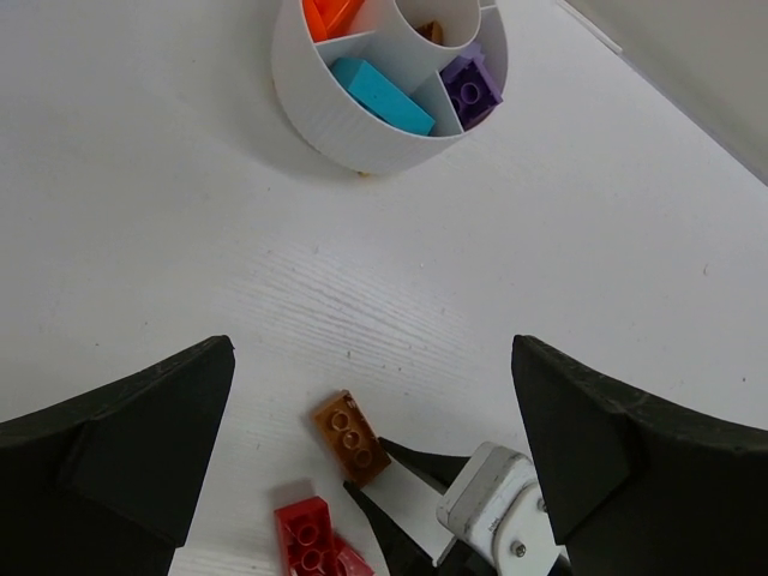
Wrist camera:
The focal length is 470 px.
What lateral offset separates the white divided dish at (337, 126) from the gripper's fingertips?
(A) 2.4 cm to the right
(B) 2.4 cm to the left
(B)
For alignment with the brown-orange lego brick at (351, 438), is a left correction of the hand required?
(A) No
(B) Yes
(B)
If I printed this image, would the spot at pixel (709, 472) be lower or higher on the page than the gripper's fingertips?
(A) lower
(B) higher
(A)
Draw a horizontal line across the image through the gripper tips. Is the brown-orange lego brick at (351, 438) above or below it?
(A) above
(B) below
(B)
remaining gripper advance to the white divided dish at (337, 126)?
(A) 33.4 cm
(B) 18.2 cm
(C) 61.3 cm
(B)
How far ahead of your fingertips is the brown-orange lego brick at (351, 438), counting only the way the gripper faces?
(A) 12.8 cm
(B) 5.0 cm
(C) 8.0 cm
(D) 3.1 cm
(B)
